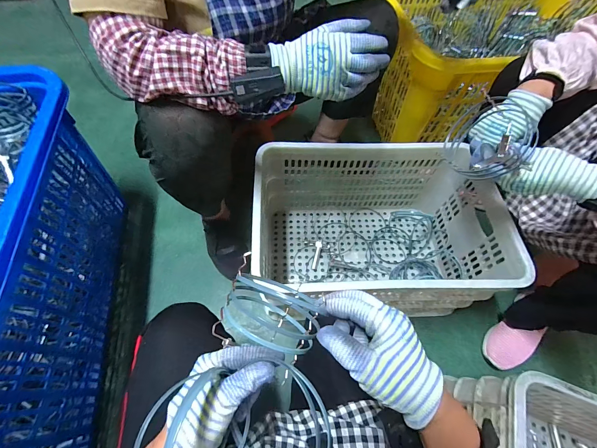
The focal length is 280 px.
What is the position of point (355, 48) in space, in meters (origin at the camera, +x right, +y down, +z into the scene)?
(0.076, -0.232, 0.372)

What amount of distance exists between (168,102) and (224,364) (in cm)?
35.2

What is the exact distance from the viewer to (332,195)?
81.2 cm

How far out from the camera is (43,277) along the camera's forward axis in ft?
1.587

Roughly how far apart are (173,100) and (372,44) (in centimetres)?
28.5

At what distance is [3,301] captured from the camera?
0.385 metres

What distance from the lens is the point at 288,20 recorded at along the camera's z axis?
21.68 inches

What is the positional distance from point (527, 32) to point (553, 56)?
1.771 feet

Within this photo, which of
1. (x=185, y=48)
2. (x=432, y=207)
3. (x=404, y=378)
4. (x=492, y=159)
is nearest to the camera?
(x=404, y=378)

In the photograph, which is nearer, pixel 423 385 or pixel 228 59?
pixel 423 385

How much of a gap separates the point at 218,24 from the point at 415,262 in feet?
2.359

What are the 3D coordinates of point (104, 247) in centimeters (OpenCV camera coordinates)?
(-50.3, 6.0, 72.8)

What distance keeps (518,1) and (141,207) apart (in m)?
1.528

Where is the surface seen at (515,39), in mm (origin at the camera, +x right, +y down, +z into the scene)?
(681, -581, 884)

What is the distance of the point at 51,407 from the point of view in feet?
1.607

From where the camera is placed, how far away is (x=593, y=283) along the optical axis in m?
0.500

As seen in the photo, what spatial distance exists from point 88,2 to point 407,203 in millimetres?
824

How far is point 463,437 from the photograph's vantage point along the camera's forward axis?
24.0cm

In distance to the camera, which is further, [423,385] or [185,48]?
[185,48]

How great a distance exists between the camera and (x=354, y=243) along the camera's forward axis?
83.9cm

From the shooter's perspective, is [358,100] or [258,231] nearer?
[258,231]

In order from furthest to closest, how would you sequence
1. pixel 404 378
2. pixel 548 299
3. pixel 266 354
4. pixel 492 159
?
pixel 548 299 → pixel 492 159 → pixel 266 354 → pixel 404 378

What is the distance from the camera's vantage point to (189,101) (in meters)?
0.393
